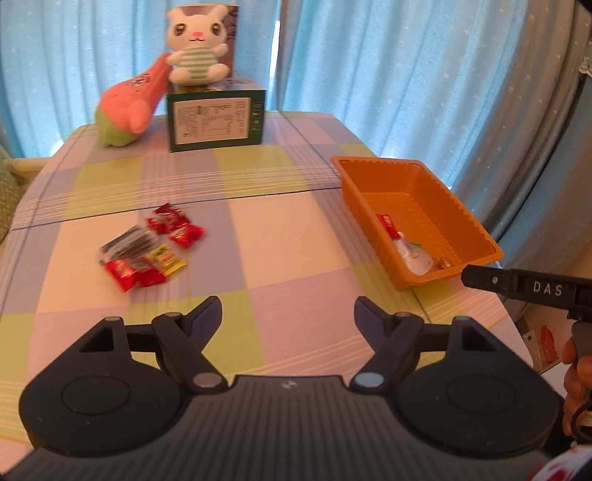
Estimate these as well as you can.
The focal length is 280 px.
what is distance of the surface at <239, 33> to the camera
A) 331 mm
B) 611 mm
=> B
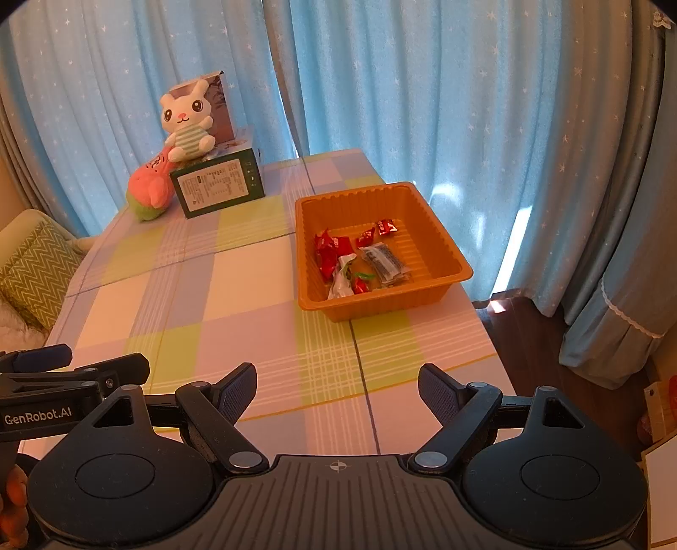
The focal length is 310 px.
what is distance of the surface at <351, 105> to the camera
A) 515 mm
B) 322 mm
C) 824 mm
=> C
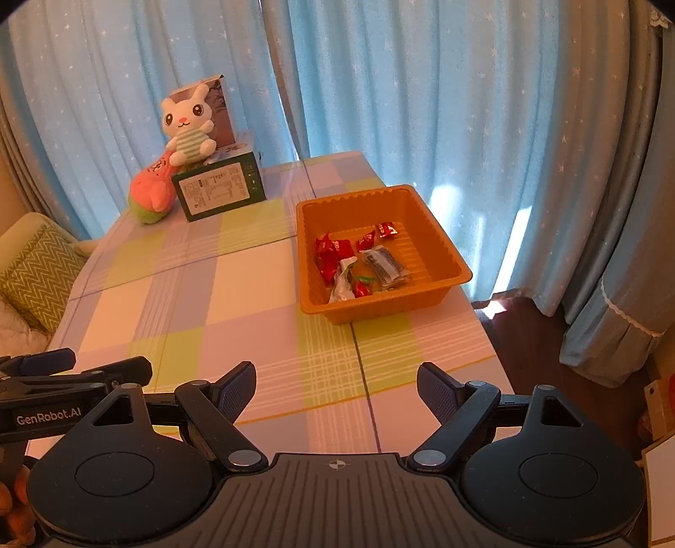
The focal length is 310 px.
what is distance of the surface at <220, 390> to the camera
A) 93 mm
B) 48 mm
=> A
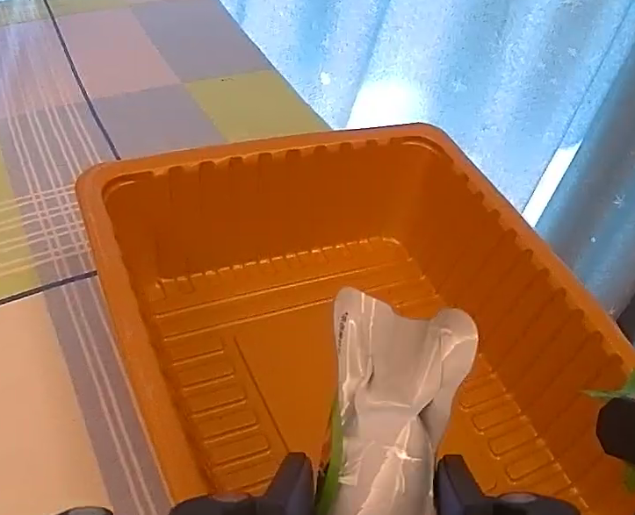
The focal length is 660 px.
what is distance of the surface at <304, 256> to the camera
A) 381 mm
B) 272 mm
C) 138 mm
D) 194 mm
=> A
